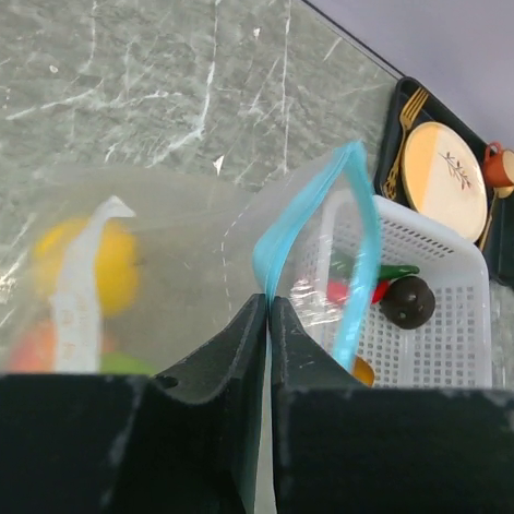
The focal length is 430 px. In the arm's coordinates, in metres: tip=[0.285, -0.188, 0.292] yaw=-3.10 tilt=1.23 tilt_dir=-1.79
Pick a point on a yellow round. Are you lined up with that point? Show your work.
Yellow round: at (55, 246)
Going straight down, the gripper lands at: (92, 341)
Gap right in the picture ≈ -0.041 m
Gap up in the picture ≈ 0.079 m
Picture right, in the arm's axes = (cos(yaw), sin(yaw)) = (cos(-3.10), sin(-3.10)) = (-0.999, -0.042)
Picture up, in the arm's axes = (-sin(yaw), cos(yaw)) = (0.042, -0.999)
Move = gap right × picture right + gap up × picture up = -0.041 × (-0.999, -0.042) + 0.079 × (0.042, -0.999) = (0.044, -0.077) m
New position = tip + move = (0.285, -0.188) + (0.044, -0.077) = (0.329, -0.265) m
Distance to move = √(0.044² + (-0.077)²) = 0.089 m
Lined up (within 0.02 m)? 0.089 ≥ 0.02, so no
